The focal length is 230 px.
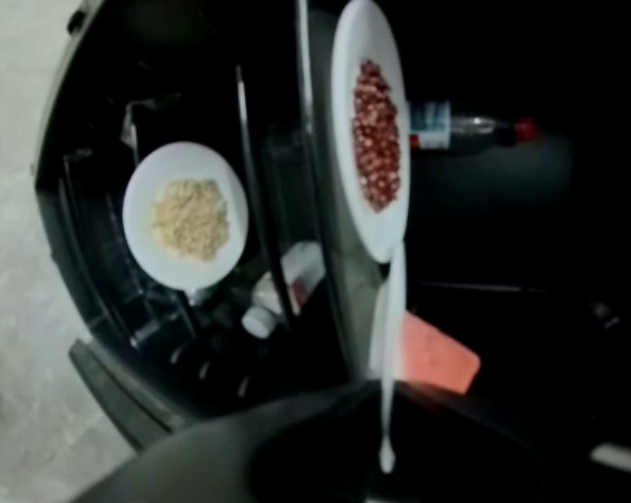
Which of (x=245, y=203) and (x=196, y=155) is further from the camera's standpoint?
(x=245, y=203)

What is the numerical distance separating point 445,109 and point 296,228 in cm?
27.1

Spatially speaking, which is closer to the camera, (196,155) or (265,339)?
(196,155)

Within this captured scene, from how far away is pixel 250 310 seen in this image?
291 mm

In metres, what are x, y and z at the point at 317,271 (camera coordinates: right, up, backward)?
(0.002, -0.032, -0.376)

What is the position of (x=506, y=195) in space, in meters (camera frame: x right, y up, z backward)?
(0.242, 0.079, -0.235)

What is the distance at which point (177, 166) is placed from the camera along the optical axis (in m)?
0.21

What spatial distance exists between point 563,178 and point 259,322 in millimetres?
435

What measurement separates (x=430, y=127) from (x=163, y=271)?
1.001 ft

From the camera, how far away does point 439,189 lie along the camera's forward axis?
0.903 feet

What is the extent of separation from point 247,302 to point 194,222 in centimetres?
13.5

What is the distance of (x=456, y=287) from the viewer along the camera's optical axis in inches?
12.36

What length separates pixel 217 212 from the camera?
255 mm

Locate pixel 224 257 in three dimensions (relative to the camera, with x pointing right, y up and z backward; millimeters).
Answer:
(-103, -6, -267)

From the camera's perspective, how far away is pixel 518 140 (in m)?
0.19

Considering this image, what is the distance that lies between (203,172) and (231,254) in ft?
0.31

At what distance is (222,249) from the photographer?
26.6 cm

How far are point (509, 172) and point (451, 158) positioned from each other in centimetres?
7.9

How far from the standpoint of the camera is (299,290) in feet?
1.09

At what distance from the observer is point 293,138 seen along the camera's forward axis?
0.30 meters
